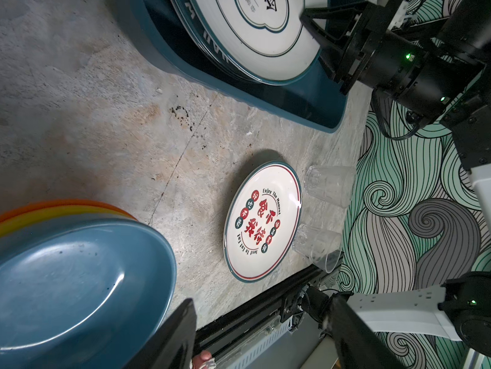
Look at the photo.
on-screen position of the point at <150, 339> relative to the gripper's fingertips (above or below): below
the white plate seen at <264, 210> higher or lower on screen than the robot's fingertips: higher
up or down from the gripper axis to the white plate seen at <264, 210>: down
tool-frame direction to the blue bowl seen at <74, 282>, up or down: down
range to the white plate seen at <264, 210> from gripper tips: 27.2 cm
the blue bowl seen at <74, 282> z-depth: 14.1 cm
